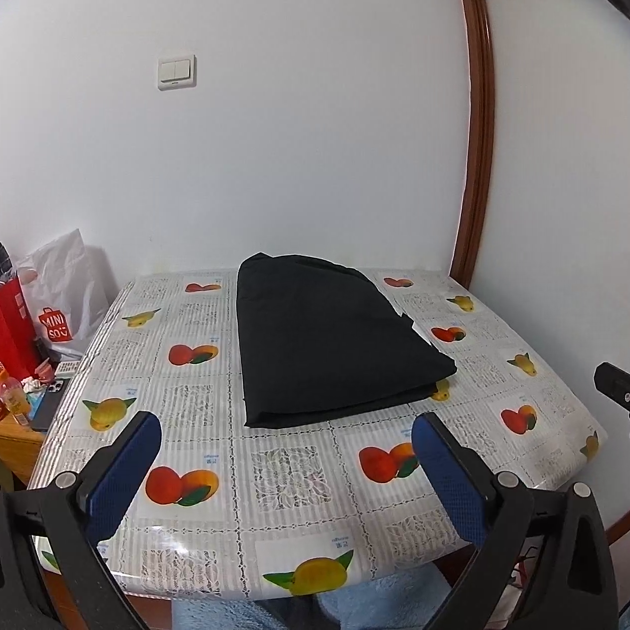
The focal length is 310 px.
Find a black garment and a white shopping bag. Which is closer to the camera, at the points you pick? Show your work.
Black garment: pixel (329, 349), depth ≈ 42.2 cm
White shopping bag: pixel (61, 287), depth ≈ 59.5 cm
Depths: 42.2 < 59.5
Closer: black garment
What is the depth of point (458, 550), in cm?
21.7
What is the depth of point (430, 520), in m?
0.249
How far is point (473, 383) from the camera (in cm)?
43.5
